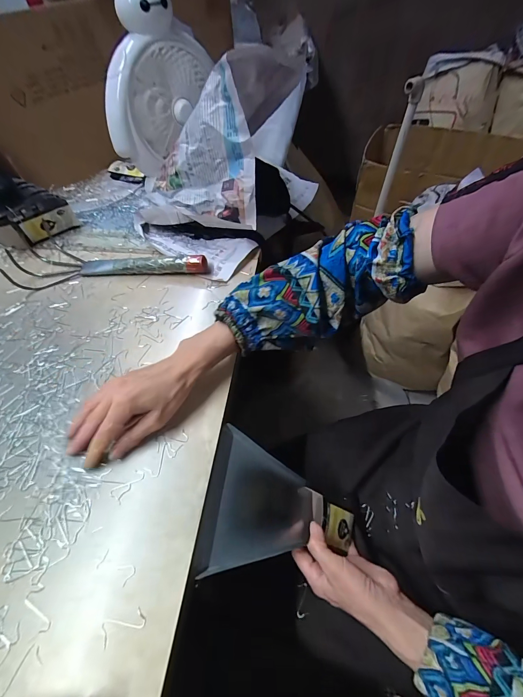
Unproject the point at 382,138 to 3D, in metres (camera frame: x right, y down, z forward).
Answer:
(0.454, -0.793, 1.148)

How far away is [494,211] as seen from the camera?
229 millimetres

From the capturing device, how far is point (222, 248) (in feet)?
1.704

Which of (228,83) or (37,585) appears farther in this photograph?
(228,83)

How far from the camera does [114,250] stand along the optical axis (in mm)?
541

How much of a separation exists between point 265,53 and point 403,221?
0.323 meters

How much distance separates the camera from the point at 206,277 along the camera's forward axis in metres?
0.487

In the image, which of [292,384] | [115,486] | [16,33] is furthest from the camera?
[292,384]

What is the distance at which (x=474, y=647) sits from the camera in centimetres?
26.0

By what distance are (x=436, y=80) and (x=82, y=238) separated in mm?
1561

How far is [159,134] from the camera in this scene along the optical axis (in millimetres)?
592

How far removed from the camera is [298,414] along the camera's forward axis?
45.34 inches

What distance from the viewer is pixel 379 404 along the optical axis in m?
1.122

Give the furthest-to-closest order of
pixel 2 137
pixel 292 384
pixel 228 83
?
pixel 292 384
pixel 2 137
pixel 228 83

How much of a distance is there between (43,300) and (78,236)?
15.6cm

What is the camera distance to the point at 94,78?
24.69 inches

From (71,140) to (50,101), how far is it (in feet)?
0.237

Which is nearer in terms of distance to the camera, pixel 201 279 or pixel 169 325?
pixel 169 325

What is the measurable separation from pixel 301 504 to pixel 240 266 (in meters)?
0.363

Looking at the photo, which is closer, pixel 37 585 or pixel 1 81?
pixel 37 585

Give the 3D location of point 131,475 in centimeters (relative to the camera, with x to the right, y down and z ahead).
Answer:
(-13.8, 13.6, 32.5)

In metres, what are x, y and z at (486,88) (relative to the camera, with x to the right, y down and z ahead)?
(0.885, -1.024, 1.199)

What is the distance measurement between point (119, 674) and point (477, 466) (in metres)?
0.347
